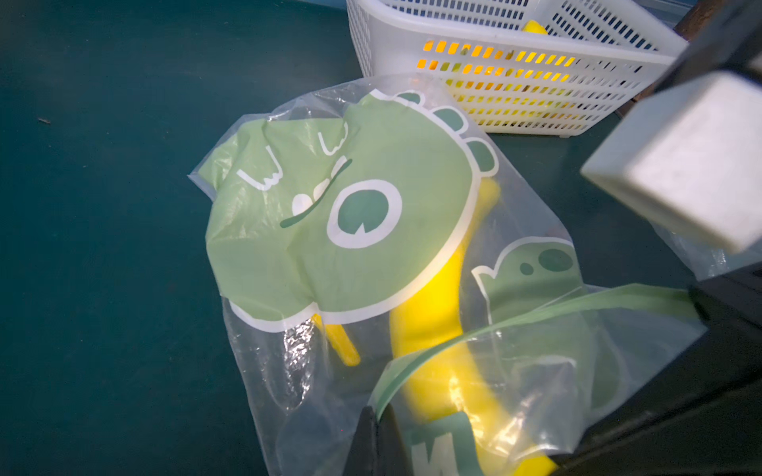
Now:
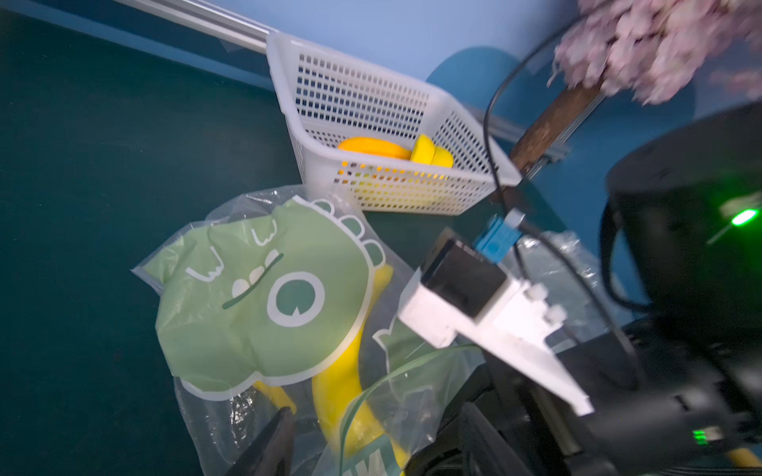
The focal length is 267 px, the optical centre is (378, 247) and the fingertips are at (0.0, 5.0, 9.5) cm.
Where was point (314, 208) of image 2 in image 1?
[398, 101]
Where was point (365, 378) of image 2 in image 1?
[465, 327]
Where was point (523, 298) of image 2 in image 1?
out of view
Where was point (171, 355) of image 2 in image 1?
[220, 272]
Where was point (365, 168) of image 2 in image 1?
[457, 54]
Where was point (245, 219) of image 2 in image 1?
[310, 118]
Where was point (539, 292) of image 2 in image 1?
out of view
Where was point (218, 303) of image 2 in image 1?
[276, 219]
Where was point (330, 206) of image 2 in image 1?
[418, 97]
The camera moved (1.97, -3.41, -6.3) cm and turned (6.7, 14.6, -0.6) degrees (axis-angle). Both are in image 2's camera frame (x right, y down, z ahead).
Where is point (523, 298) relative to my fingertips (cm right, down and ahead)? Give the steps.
In image 1: out of view, so can't triangulate
Estimated depth ~ 11.4 cm
Right of the camera ~ 6.2 cm
Down from the camera ~ 2.0 cm
From the fingertips = (right, down, depth) - fingertips = (6.2, 2.0, 11.4) - (0.0, 5.0, 9.5) = (6.2, -3.0, 1.9) cm
Between the fingers? no
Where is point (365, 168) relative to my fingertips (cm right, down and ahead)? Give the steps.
In image 1: (457, 54)
Lens distortion: small
With the camera's turn undone = (457, 54) rotated by (-6.7, -14.6, 0.6) degrees = (385, 105)
Disparity in y = 105 - 168 = -63 px
Pixels from centre = 105 - 247 = -142 px
Depth = (focal length * move down - pixels from centre * move ahead) / disparity = (267 * (-3.41) - (-142) * (-6.3)) / (-63) = (-910.47 - 894.6) / (-63) = -1805.07 / (-63) = 28.7 cm
Right of the camera ~ -1.4 cm
Down from the camera ~ -7.9 cm
From the fingertips = (right, down, depth) - fingertips = (-1.4, -7.9, 28.7) - (0.0, 5.0, 9.5) = (-1.4, -12.9, 19.2) cm
Between the fingers? no
